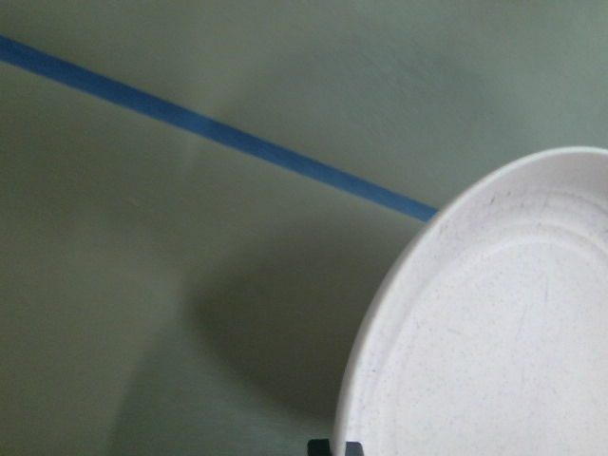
Is pixel (83, 157) nearer the camera than pixel (475, 130) is? Yes or no?

yes

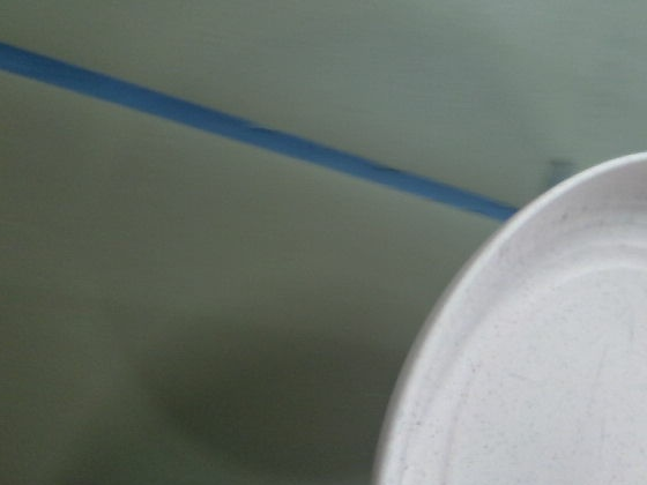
Is pixel (66, 104) nearer the camera than pixel (414, 442) is? Yes or no?

no

